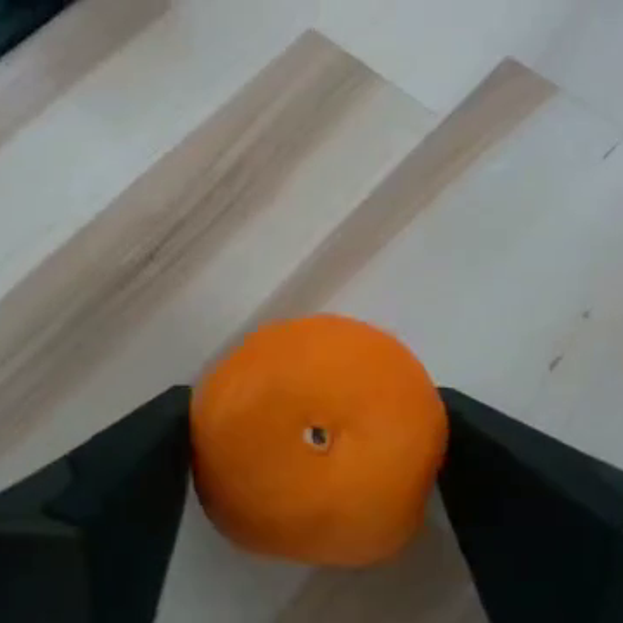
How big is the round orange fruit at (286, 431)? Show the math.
Actual size: about 3.8 cm
Edge pixels: (191, 411), (440, 465)
Apparent size = sqrt((440 - 191)^2 + (465 - 411)^2) = 255 px
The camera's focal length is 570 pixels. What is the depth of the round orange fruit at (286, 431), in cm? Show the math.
Distance = focal length * actual size / apparent size = 570 * 3.8 / 255 = 8.5 cm
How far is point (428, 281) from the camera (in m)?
0.118
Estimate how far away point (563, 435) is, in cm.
10.7
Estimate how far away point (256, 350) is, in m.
0.086
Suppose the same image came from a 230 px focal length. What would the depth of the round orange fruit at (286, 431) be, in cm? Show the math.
Distance = focal length * actual size / apparent size = 230 * 3.8 / 255 = 3.4 cm
